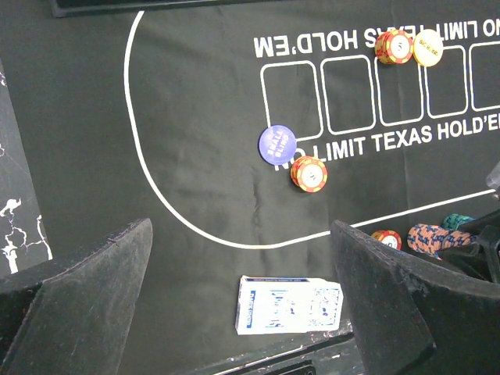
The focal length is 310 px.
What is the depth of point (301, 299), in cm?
38.2
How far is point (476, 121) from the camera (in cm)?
44.6
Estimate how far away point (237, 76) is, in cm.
35.1
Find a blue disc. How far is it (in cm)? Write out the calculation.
Position in the image: (277, 145)
Endpoints: (267, 162), (288, 127)
Apparent size = √((288 − 267)² + (162 − 127)²) = 41 px
Physical size ≈ 4.8 cm
Distance = focal length × physical size / apparent size = 310 × 4.8 / 41 = 36.3 cm
